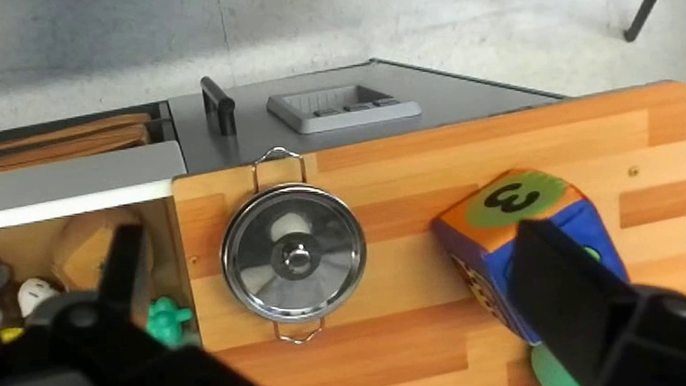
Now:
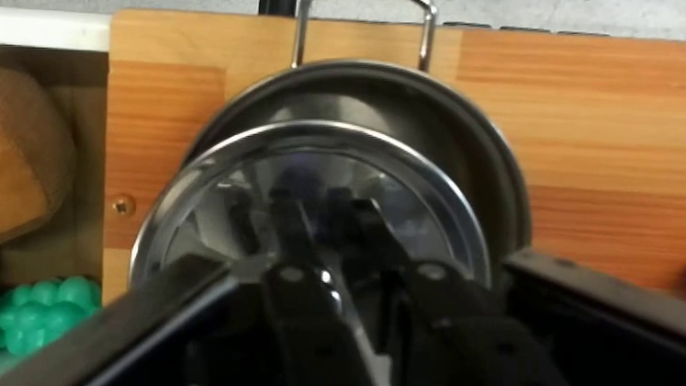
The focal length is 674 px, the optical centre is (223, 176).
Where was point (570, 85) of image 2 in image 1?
[363, 163]
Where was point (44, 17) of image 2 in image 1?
[135, 186]
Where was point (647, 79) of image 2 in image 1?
[393, 152]
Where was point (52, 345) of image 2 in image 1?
on the gripper
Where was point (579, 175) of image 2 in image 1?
[378, 196]
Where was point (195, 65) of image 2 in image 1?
[210, 194]
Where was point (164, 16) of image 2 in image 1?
[193, 178]
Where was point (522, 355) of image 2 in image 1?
on the gripper
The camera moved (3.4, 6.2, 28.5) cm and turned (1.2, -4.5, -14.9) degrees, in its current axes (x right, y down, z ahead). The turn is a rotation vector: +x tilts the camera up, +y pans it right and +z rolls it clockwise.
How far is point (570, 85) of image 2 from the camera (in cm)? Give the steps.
Same point in image 1: (363, 163)
Lens distortion: small
Without the rotation = (363, 163) rotated by (-1.2, 4.5, 14.9) degrees = (415, 221)
Parallax in x = 415 − 570 = -155 px
Pixels from centre = 415 − 223 = 192 px
Depth = (focal length × move right − pixels from centre × move ahead) ÷ parallax = (674 × 3.4 − 192 × 28.5) ÷ (-155) = (2291.6 − 5472) ÷ (-155) = -3180.4 ÷ (-155) = 20.5 cm
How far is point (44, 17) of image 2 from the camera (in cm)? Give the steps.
Same point in image 1: (135, 186)
Lens distortion: small
Without the rotation = (135, 186) rotated by (-1.2, 4.5, 14.9) degrees = (186, 184)
Parallax in y = 184 − 17 = 167 px
Pixels from centre = 184 − 176 = 8 px
Depth = (focal length × move down − pixels from centre × move ahead) ÷ parallax = (674 × 6.2 − 8 × 28.5) ÷ 167 = (4178.8 − 228) ÷ 167 = 3950.8 ÷ 167 = 23.7 cm
